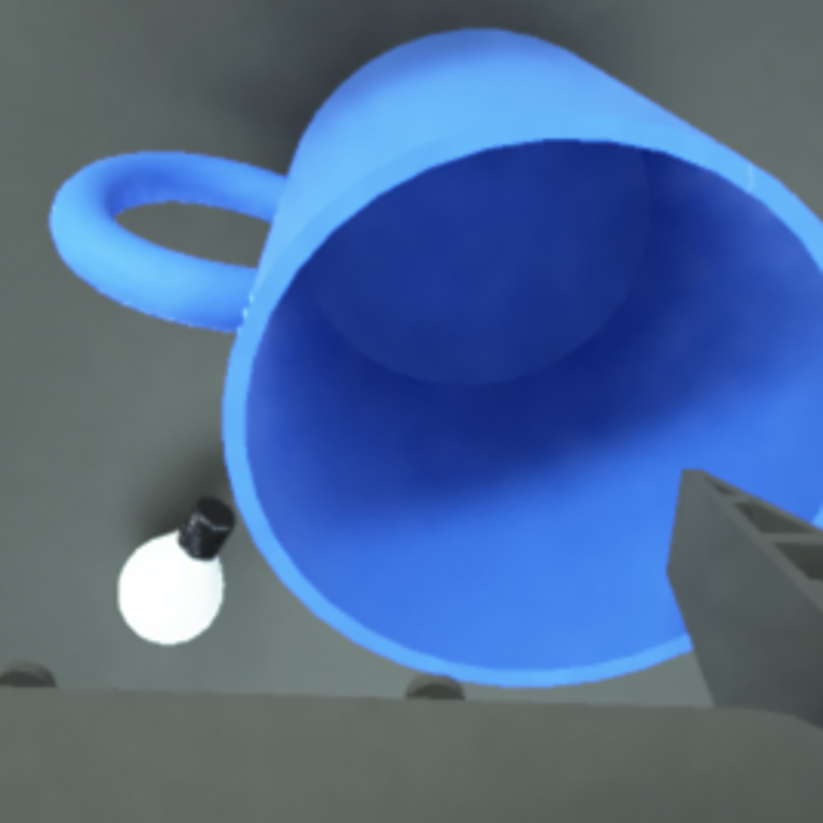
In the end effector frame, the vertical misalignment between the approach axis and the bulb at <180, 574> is 73 millimetres down.
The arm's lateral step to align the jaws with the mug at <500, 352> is 45 millimetres right.
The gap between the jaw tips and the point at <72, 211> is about 57 millimetres.
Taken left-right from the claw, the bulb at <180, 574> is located 35 millimetres left.
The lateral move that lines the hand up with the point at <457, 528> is 29 millimetres right.
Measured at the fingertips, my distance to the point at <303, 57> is 114 millimetres.
